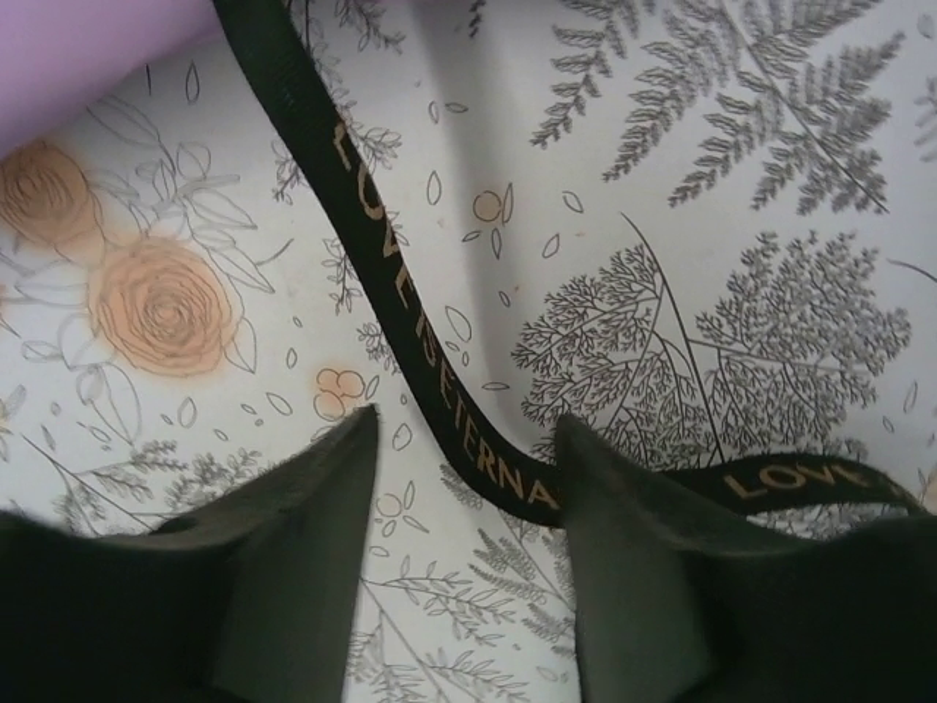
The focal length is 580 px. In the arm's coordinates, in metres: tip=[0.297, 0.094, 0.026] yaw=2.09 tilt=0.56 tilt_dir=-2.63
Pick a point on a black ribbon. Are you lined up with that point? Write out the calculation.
Black ribbon: at (776, 482)
Where the gripper would land: (465, 402)
Error right in the picture ≈ 0.088 m
Error up in the picture ≈ -0.021 m
Picture right, in the arm's axes = (cos(yaw), sin(yaw)) = (cos(2.09), sin(2.09)) = (-0.496, 0.868)
Picture up, in the arm's axes = (-sin(yaw), cos(yaw)) = (-0.868, -0.496)
Move = error right × picture right + error up × picture up = 0.088 × (-0.496, 0.868) + (-0.021) × (-0.868, -0.496) = (-0.025, 0.087) m
Target = tip + move = (0.297, 0.094) + (-0.025, 0.087) = (0.272, 0.181) m
Distance to move = √((-0.025)² + 0.087²) = 0.091 m
Lined up (within 0.02 m)? 0.091 ≥ 0.02, so no
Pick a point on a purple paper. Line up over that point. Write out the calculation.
Purple paper: at (66, 50)
Where the gripper would land: (465, 402)
Error right in the picture ≈ -0.066 m
Error up in the picture ≈ 0.082 m
Picture right, in the arm's axes = (cos(yaw), sin(yaw)) = (cos(2.09), sin(2.09)) = (-0.496, 0.868)
Picture up, in the arm's axes = (-sin(yaw), cos(yaw)) = (-0.868, -0.496)
Move = error right × picture right + error up × picture up = -0.066 × (-0.496, 0.868) + 0.082 × (-0.868, -0.496) = (-0.038, -0.098) m
Target = tip + move = (0.297, 0.094) + (-0.038, -0.098) = (0.259, -0.004) m
Distance to move = √((-0.038)² + (-0.098)²) = 0.105 m
Lined up already (within 0.02 m)? 0.105 ≥ 0.02, so no
